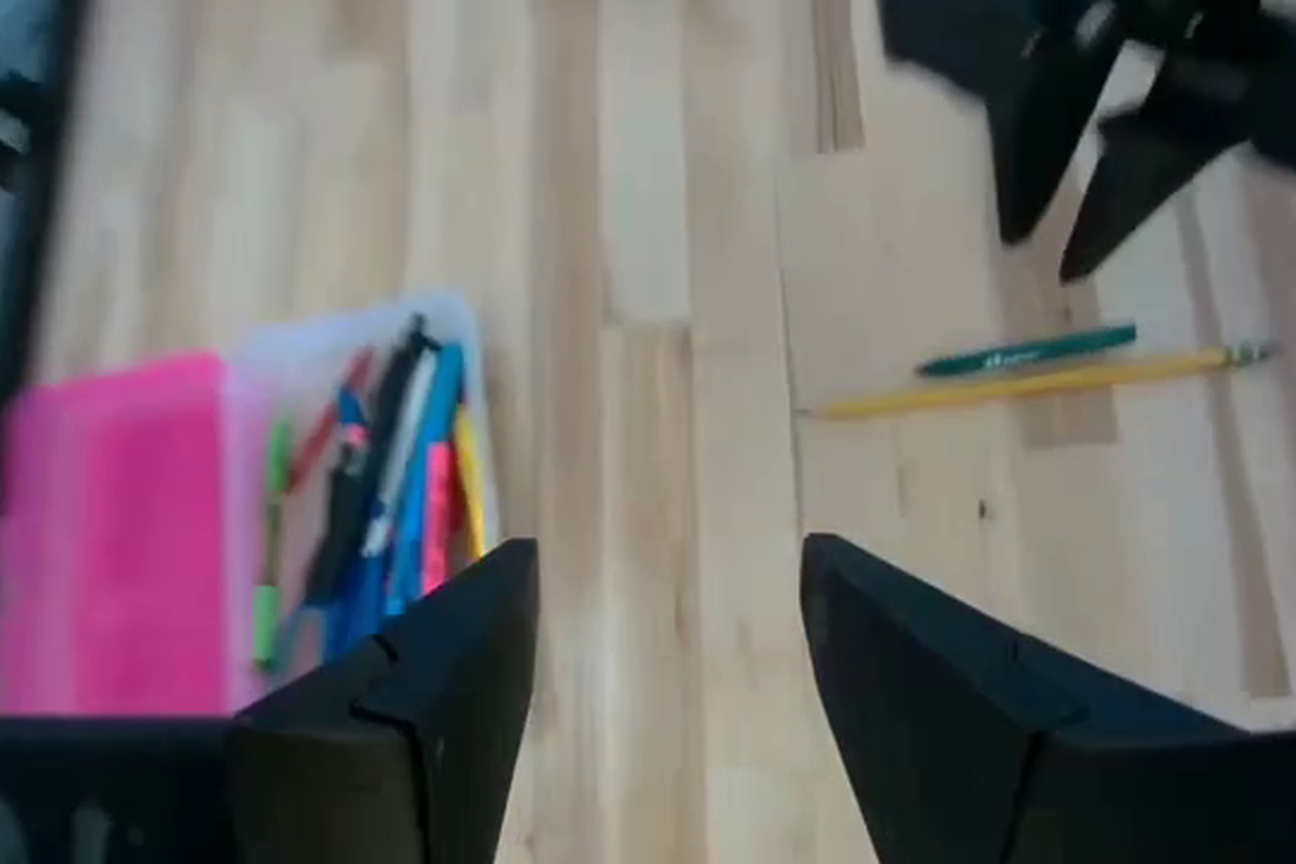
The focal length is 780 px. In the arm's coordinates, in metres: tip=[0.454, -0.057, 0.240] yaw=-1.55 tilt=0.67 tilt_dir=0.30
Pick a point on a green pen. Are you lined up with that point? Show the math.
Green pen: at (1107, 337)
Where the gripper would land if it went straight down: (748, 639)
Gap right in the picture ≈ 0.159 m
Gap up in the picture ≈ 0.122 m
Picture right, in the arm's axes = (cos(yaw), sin(yaw)) = (cos(-1.55), sin(-1.55)) = (0.021, -1.000)
Picture up, in the arm's axes = (-sin(yaw), cos(yaw)) = (1.000, 0.021)
Move = gap right × picture right + gap up × picture up = 0.159 × (0.021, -1.000) + 0.122 × (1.000, 0.021) = (0.125, -0.156) m
Target = tip + move = (0.454, -0.057) + (0.125, -0.156) = (0.579, -0.213) m
Length of the move = √(0.125² + (-0.156)²) = 0.200 m
Lined up (within 0.02 m)? 0.200 ≥ 0.02, so no
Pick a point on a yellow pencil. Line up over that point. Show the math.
Yellow pencil: at (1213, 358)
Where the gripper would land if it went straight down: (748, 639)
Gap right in the picture ≈ 0.197 m
Gap up in the picture ≈ 0.109 m
Picture right, in the arm's axes = (cos(yaw), sin(yaw)) = (cos(-1.55), sin(-1.55)) = (0.021, -1.000)
Picture up, in the arm's axes = (-sin(yaw), cos(yaw)) = (1.000, 0.021)
Move = gap right × picture right + gap up × picture up = 0.197 × (0.021, -1.000) + 0.109 × (1.000, 0.021) = (0.113, -0.195) m
Target = tip + move = (0.454, -0.057) + (0.113, -0.195) = (0.567, -0.252) m
Length of the move = √(0.113² + (-0.195)²) = 0.225 m
Lined up before moving (within 0.02 m)? 0.225 ≥ 0.02, so no
